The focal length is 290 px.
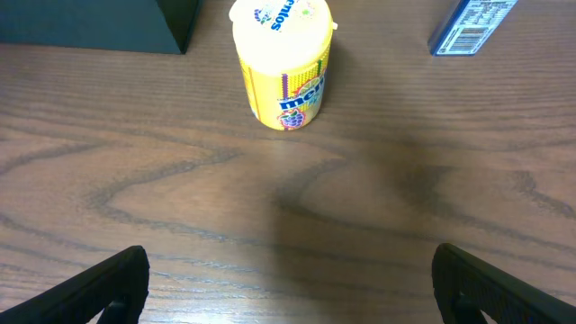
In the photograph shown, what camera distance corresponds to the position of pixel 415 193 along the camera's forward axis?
0.209 m

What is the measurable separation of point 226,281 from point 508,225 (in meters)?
0.195

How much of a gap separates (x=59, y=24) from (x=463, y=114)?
338 mm

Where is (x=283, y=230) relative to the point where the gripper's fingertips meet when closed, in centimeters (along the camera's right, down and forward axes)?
(-0.1, 1.4, 10.7)

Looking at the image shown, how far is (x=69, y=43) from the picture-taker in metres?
0.261

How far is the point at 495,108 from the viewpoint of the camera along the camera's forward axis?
23.3cm

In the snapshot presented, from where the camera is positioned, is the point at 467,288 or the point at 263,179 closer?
the point at 467,288

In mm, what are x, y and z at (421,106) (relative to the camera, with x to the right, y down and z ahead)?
(111, -44, 236)

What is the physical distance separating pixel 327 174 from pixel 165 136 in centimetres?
13.1

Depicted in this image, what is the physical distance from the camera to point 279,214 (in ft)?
0.677

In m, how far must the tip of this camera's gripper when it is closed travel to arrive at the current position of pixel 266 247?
0.107

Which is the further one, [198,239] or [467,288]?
[198,239]

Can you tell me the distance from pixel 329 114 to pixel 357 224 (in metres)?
0.089

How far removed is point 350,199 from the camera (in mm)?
209

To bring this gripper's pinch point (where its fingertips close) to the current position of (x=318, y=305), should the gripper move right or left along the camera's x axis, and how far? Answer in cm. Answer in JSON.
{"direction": "right", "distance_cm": 2.1}

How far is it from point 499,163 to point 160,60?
291mm

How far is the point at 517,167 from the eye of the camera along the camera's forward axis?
21.4 centimetres

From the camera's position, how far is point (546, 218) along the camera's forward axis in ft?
0.655

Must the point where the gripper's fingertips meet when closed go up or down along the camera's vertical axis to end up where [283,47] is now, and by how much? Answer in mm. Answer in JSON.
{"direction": "up", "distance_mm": 94}

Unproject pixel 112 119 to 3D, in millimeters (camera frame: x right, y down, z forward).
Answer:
(-143, -34, 240)

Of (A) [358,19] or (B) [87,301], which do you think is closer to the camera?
(B) [87,301]

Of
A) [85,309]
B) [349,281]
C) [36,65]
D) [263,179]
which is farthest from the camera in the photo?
[36,65]

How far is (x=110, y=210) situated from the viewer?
211 millimetres

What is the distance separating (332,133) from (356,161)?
1.14 inches

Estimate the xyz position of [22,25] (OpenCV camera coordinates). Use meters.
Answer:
(-0.223, -0.115, 0.246)

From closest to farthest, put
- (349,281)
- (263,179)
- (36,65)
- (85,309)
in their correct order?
1. (85,309)
2. (349,281)
3. (263,179)
4. (36,65)

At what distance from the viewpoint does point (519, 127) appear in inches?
8.91
